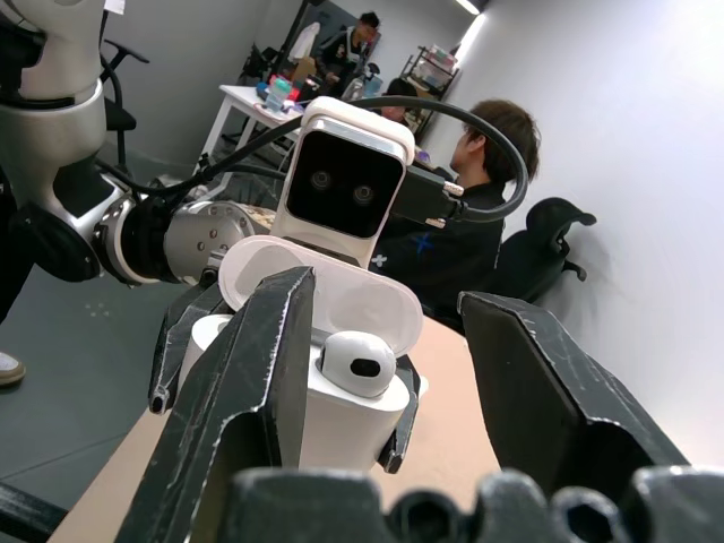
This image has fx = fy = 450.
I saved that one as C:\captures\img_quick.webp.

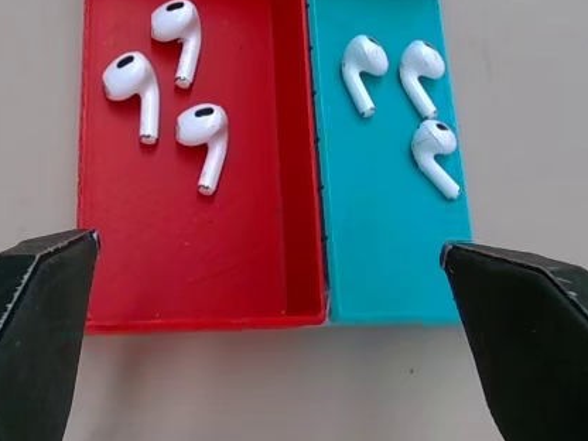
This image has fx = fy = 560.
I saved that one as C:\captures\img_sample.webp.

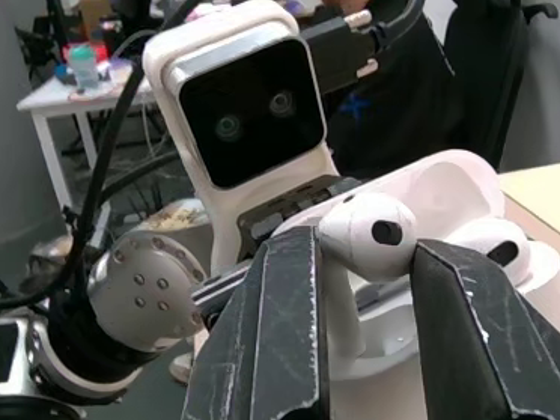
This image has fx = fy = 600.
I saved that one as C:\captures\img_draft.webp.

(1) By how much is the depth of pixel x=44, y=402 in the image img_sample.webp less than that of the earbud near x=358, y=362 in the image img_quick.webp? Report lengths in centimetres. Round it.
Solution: 4 centimetres
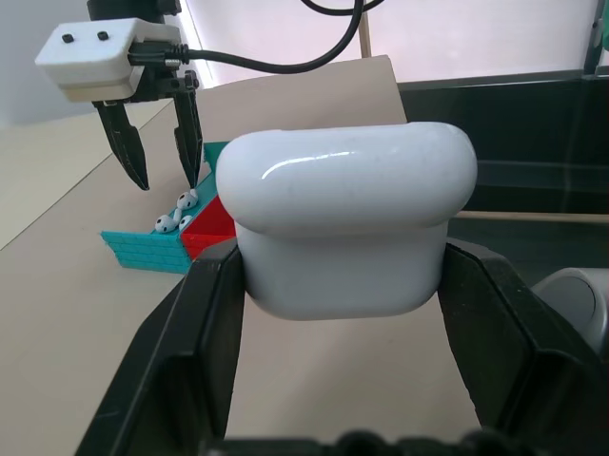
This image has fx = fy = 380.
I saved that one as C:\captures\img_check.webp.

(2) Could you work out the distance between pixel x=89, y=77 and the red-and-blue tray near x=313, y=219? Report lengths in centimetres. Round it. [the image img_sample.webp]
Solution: about 9 centimetres
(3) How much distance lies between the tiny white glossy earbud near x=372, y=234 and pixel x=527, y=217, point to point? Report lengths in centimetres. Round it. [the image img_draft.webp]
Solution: about 63 centimetres
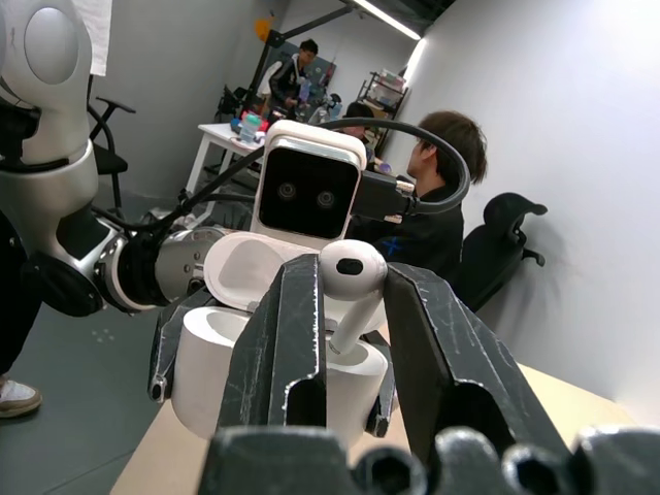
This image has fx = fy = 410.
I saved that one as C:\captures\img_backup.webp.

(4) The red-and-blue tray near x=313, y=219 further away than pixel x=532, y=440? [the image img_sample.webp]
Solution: yes
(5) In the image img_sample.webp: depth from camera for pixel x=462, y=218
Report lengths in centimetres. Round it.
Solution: about 22 centimetres
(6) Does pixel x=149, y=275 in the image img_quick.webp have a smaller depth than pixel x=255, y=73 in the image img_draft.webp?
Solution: no
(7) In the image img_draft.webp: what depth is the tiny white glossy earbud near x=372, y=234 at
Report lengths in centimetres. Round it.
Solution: about 10 centimetres
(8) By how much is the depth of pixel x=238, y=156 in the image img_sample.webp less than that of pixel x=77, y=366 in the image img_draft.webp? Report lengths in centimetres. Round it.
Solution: 11 centimetres
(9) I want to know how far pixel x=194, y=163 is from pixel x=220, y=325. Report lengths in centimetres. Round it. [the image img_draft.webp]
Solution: about 12 centimetres
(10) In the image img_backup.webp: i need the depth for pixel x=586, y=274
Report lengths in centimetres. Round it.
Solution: about 101 centimetres
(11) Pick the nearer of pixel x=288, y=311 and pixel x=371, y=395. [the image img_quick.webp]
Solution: pixel x=288, y=311
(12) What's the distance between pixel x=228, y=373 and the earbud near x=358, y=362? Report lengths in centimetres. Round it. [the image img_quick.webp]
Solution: about 5 centimetres
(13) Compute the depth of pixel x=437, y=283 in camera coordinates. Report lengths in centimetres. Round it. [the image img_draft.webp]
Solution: about 8 centimetres
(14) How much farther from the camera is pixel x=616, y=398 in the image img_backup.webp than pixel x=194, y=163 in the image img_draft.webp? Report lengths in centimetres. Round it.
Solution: 62 centimetres
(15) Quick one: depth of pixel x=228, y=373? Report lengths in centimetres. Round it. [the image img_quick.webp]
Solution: about 6 centimetres
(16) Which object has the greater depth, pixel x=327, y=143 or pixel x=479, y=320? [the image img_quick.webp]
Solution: pixel x=327, y=143
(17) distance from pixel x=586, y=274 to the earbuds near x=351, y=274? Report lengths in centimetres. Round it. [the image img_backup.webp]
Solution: about 112 centimetres
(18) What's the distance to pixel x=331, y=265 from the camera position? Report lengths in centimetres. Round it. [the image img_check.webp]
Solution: about 9 centimetres
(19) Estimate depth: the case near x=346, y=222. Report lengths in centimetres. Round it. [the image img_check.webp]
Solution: about 7 centimetres
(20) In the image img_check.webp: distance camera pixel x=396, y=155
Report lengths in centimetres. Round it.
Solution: about 7 centimetres
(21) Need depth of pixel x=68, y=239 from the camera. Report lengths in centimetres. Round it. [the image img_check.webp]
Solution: about 32 centimetres
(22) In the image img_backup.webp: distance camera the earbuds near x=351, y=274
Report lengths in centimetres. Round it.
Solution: about 10 centimetres
